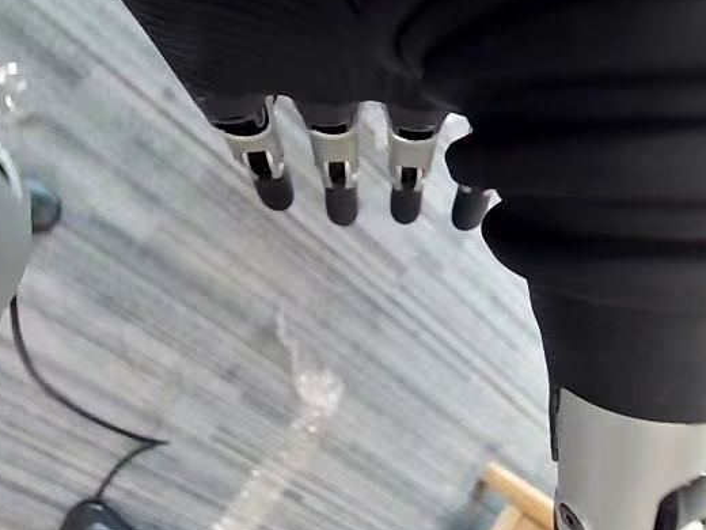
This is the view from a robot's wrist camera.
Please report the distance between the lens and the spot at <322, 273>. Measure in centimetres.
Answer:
60.7
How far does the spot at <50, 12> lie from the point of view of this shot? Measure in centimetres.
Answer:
49.6
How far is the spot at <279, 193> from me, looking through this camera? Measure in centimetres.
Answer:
17.4
